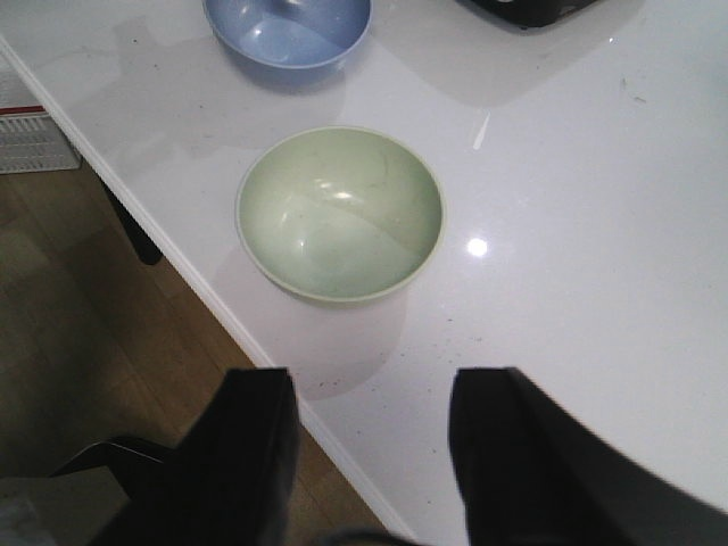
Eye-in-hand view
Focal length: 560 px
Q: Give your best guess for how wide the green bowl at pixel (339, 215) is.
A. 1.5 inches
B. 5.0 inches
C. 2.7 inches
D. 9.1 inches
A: B
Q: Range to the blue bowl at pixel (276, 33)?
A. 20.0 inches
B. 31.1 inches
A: A
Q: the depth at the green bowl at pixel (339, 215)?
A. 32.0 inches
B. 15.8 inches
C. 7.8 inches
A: B
